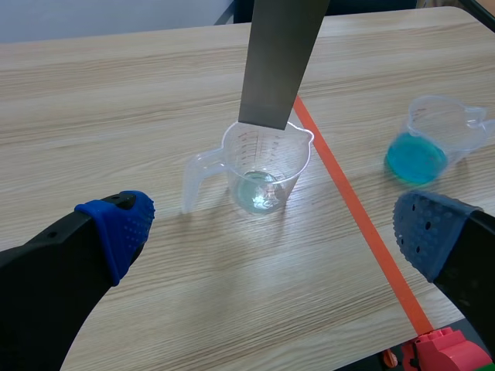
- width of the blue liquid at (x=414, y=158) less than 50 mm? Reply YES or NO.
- NO.
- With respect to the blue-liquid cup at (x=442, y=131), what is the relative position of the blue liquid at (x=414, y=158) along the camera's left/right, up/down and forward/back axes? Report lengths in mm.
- 58 mm left / 43 mm down / 34 mm back.
